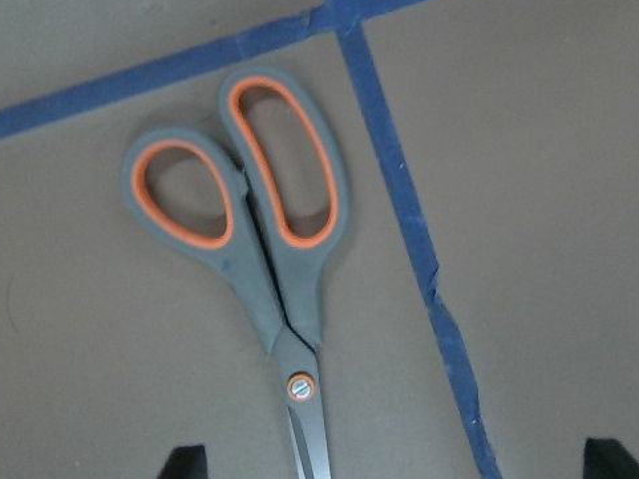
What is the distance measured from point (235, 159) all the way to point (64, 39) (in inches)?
2.85

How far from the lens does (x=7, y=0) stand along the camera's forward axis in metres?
0.217

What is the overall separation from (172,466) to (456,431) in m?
0.139

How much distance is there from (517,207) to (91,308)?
16.4 centimetres

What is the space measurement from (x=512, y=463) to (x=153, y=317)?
152 mm

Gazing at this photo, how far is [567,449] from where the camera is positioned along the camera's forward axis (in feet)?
0.793

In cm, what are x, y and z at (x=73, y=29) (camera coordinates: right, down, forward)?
(-8.6, -7.4, 21.8)

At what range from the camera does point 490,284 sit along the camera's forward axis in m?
0.232

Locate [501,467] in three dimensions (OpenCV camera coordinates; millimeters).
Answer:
(73, 91, 243)

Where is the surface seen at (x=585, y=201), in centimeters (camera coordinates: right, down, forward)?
(10.0, -1.4, 22.6)

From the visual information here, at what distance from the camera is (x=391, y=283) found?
0.232 m

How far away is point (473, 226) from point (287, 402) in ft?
0.319

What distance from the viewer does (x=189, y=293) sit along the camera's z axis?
233 millimetres

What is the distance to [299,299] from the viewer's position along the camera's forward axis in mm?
226

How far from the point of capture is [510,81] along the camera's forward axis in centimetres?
22.0

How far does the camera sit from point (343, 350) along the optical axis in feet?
0.776

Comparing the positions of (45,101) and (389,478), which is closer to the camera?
(45,101)

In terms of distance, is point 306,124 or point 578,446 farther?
point 578,446

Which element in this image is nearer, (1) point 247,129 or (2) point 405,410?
(1) point 247,129

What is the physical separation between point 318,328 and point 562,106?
122 mm

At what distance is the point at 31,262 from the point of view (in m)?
0.232
